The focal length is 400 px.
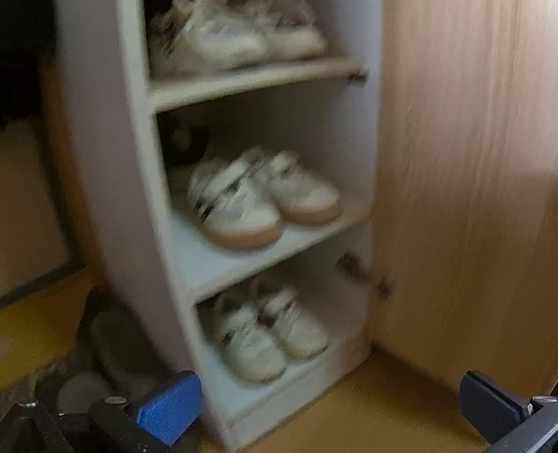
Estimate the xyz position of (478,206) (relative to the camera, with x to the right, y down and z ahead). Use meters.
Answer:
(0.204, -0.025, 0.381)

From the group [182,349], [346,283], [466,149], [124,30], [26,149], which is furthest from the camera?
[26,149]

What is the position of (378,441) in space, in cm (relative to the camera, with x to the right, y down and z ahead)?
(13.8, 30.6, 50.6)

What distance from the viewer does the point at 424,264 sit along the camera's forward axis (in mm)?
466

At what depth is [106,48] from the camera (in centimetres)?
29.3

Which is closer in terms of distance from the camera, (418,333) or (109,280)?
(418,333)

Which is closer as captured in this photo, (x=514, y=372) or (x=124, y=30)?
(x=124, y=30)

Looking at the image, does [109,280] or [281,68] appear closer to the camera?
[281,68]

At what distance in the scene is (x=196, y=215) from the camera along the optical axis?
474 mm

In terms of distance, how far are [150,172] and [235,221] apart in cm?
13.0

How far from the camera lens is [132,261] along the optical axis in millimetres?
487

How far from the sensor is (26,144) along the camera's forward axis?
2.592 ft

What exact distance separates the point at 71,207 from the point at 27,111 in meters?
0.22

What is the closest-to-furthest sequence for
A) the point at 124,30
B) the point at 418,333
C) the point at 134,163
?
the point at 124,30, the point at 134,163, the point at 418,333

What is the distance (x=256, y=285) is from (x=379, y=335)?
20.4 cm

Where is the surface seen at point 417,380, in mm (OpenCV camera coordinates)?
(223, 248, 595)

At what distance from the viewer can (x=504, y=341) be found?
404 millimetres

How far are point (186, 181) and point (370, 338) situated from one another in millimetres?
371

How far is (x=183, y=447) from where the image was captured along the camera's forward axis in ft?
1.62

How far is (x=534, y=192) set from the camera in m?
0.33

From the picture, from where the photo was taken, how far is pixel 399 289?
51.5cm

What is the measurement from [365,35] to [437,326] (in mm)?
371

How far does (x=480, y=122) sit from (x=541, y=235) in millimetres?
125
